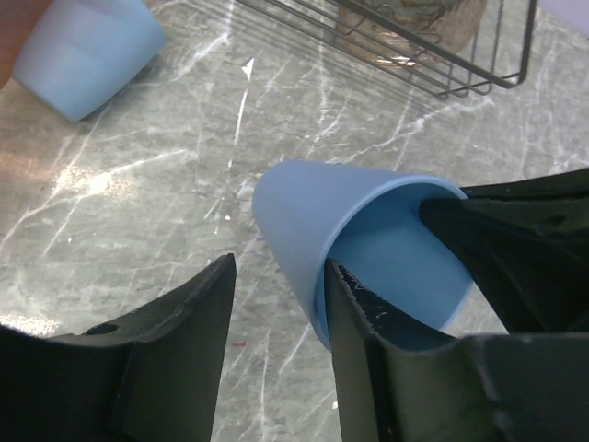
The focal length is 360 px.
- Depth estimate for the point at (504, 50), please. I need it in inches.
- 21.3 inches, roughly.
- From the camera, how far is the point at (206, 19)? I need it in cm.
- The point at (206, 19) sits about 37.1 centimetres away.
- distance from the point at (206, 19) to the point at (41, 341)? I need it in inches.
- They're about 15.9 inches apart.
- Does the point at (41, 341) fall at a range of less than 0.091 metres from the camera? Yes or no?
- Yes.
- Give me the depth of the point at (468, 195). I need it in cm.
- The camera is 15.0 centimetres from the point at (468, 195).
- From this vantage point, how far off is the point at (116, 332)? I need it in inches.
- The depth is 2.9 inches.
